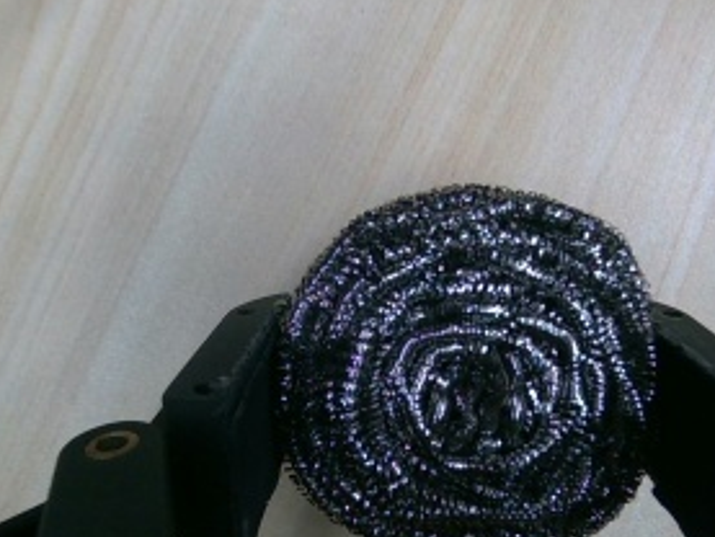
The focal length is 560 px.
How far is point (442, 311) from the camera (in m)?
0.078
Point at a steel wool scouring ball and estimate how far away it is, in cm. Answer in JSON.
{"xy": [468, 339], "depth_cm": 7.7}
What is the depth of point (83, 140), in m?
0.119
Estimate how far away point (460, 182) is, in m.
0.120
